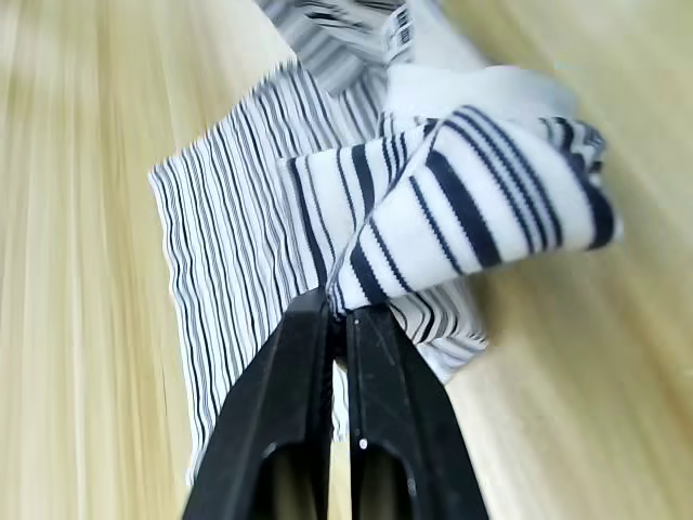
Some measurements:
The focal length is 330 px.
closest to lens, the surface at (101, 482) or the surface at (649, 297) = surface at (649, 297)
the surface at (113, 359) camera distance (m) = 0.34
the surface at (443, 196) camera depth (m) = 0.07
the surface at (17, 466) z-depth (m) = 0.39
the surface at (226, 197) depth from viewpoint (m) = 0.30
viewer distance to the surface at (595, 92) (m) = 0.18
